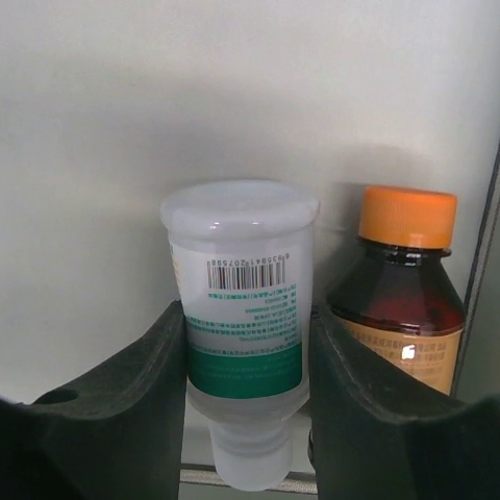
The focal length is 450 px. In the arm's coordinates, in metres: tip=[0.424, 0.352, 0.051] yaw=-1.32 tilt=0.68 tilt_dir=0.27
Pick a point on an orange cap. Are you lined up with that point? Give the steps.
Orange cap: pixel (408, 218)
Going straight down, the gripper lands at: (233, 308)
Offset right in the picture ≈ 0.053 m
Offset up in the picture ≈ 0.031 m
Picture right, in the arm's axes = (cos(yaw), sin(yaw)) = (cos(-1.32), sin(-1.32)) = (0.248, -0.969)
Picture up, in the arm's axes = (-sin(yaw), cos(yaw)) = (0.969, 0.248)
Move = offset right · picture right + offset up · picture up = 0.053 · (0.248, -0.969) + 0.031 · (0.969, 0.248) = (0.043, -0.044) m
Target = tip + move = (0.424, 0.352) + (0.043, -0.044) = (0.467, 0.308) m
Distance to move = √(0.043² + (-0.044)²) = 0.062 m
Lined up (within 0.02 m)? 0.062 ≥ 0.02, so no
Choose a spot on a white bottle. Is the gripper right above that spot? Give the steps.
White bottle: pixel (242, 302)
Going straight down, the gripper lands at: (233, 308)
Offset right in the picture ≈ 0.004 m
Offset up in the picture ≈ 0.010 m
Picture right, in the arm's axes = (cos(yaw), sin(yaw)) = (cos(-1.32), sin(-1.32)) = (0.248, -0.969)
Picture up, in the arm's axes = (-sin(yaw), cos(yaw)) = (0.969, 0.248)
Move = offset right · picture right + offset up · picture up = 0.004 · (0.248, -0.969) + 0.010 · (0.969, 0.248) = (0.011, -0.001) m
Target = tip + move = (0.424, 0.352) + (0.011, -0.001) = (0.435, 0.351) m
Distance to move = √(0.011² + (-0.001)²) = 0.011 m
Lined up (within 0.02 m)? 0.011 < 0.02, so yes
